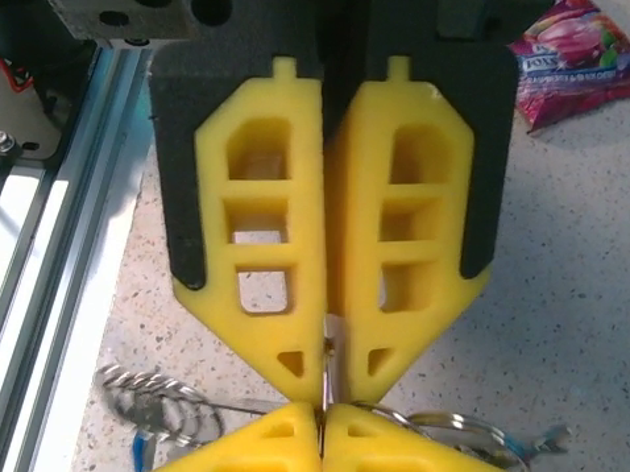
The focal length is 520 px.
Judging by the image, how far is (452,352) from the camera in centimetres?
31.0

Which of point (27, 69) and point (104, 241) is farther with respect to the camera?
point (27, 69)

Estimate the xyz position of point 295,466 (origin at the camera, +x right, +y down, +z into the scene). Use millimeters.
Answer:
(-3, 31, 69)

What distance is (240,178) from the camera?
0.297 ft

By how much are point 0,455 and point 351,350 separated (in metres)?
0.257

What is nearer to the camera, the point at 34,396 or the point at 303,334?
the point at 303,334

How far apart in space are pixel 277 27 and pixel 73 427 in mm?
264

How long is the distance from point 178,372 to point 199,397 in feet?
0.062

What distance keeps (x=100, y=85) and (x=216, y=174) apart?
13.47 inches

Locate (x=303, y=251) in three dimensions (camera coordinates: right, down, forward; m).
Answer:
(-0.002, 0.003, 0.087)

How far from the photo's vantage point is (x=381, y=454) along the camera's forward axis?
0.071 metres

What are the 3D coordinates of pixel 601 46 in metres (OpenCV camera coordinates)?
(0.224, -0.148, 0.401)

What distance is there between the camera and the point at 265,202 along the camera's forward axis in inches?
3.36

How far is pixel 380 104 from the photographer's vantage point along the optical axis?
0.083m

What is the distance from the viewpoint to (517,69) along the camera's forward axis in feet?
0.280

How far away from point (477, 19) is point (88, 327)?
0.281 m

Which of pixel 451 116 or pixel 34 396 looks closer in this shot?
pixel 451 116

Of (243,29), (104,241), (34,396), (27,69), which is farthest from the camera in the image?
(27,69)

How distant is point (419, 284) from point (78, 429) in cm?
24.5

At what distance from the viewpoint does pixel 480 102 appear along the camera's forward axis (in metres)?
0.086

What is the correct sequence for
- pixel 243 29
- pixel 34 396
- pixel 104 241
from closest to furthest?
pixel 243 29
pixel 34 396
pixel 104 241

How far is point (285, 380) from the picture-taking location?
93mm

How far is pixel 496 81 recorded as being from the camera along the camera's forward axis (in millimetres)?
85
